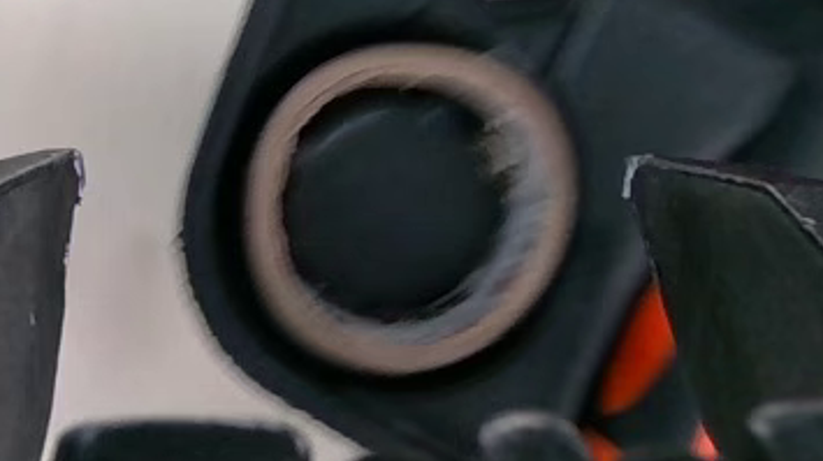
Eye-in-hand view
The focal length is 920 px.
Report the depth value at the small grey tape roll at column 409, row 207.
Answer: 131 mm.
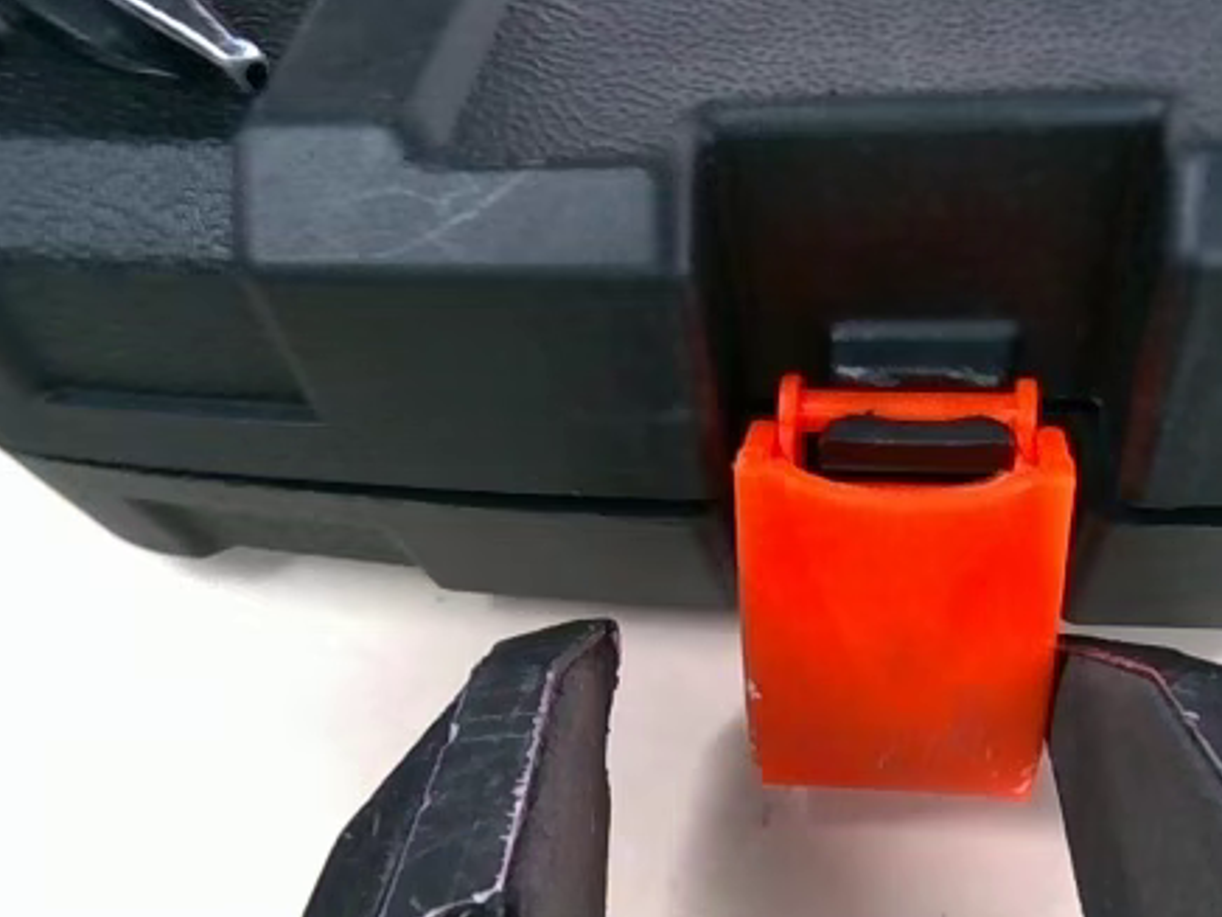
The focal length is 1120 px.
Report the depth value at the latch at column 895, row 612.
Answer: 99 mm.
